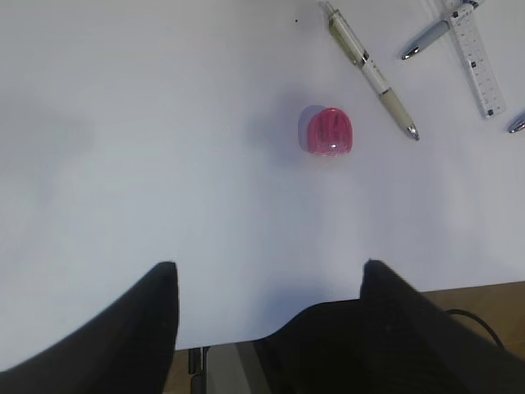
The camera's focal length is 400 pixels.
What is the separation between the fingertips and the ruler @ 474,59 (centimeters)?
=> 36.9 centimeters
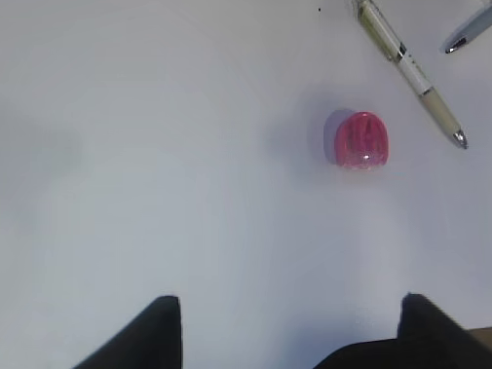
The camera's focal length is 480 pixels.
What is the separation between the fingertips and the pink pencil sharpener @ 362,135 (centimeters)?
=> 24.7 centimeters
